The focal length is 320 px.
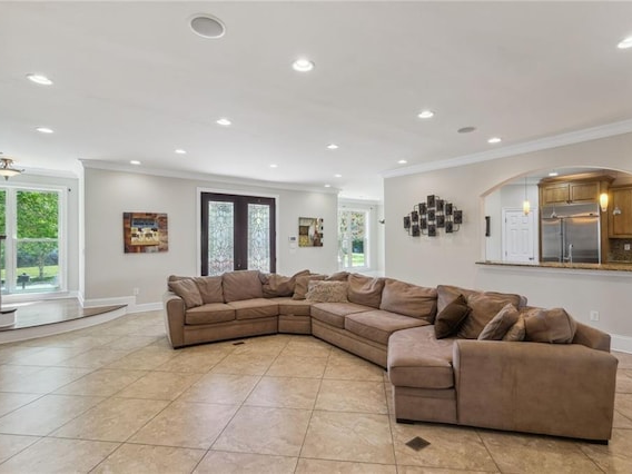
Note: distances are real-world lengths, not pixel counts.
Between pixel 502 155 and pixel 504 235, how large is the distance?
3551 mm

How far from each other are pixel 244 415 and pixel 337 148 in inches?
146

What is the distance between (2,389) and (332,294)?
363 centimetres

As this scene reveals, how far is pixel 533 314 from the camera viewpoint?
2438 mm

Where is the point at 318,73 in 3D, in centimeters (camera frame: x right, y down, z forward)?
(2, -134, 265)

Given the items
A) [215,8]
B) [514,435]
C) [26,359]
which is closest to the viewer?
[215,8]

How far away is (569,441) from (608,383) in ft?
1.58

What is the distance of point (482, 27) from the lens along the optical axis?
2.05m

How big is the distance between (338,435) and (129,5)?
302cm

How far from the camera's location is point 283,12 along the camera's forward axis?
6.34ft

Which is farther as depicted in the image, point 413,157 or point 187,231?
point 187,231

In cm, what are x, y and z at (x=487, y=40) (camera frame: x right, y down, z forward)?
(118, -135, 219)

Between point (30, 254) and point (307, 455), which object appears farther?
point (30, 254)

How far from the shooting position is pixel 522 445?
7.01ft

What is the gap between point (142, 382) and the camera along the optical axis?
3193mm

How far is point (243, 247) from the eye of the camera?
7.45 metres

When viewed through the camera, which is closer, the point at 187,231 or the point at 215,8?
the point at 215,8

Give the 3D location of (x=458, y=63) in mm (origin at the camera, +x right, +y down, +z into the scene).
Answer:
(1116, -1348, 2491)

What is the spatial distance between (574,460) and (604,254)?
609cm

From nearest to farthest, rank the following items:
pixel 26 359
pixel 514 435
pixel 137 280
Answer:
pixel 514 435
pixel 26 359
pixel 137 280

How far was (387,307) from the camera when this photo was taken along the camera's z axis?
408cm

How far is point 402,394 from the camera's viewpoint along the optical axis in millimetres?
2428

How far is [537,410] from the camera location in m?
2.19
